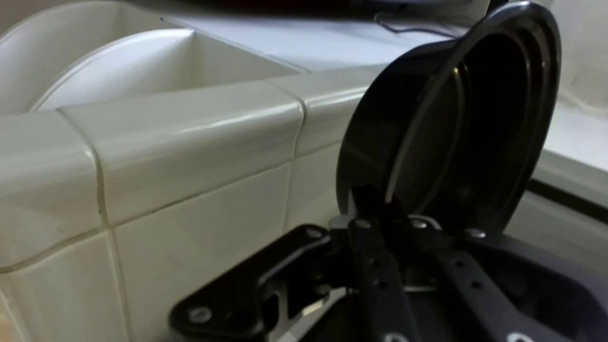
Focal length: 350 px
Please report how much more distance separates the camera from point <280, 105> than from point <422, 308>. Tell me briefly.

Roughly 0.181 meters.

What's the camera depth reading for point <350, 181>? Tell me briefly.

0.183 meters from the camera.

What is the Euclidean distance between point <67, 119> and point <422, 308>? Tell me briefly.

I get 0.204 meters.

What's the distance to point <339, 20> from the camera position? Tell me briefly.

Close to 0.879 meters.

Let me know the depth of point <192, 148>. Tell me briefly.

Close to 0.216 meters.

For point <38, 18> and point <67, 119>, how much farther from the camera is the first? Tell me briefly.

0.400 meters behind.

